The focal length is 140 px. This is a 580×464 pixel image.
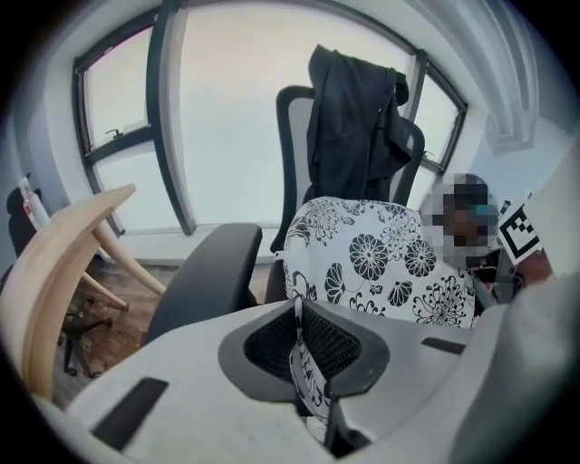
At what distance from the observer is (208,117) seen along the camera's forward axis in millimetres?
564

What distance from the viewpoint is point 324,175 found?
293 mm

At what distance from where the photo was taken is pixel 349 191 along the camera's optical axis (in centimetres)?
32.1

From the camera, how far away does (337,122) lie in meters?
0.24

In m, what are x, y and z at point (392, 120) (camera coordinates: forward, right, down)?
(0.240, 0.246, -0.276)

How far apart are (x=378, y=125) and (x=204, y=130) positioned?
876 millimetres

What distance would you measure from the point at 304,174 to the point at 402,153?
26.8 cm

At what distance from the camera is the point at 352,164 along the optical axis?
0.29 metres

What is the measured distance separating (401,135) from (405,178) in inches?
5.10

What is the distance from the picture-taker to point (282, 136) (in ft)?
0.89

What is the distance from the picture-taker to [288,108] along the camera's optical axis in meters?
0.24

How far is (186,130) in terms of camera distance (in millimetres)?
579

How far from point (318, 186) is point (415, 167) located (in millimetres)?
321

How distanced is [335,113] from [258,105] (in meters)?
0.63

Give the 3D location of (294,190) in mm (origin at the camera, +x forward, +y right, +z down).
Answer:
(325, 1, -100)

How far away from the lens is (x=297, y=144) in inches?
10.99

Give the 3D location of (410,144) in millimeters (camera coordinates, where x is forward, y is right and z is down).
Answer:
(281, 331, -250)
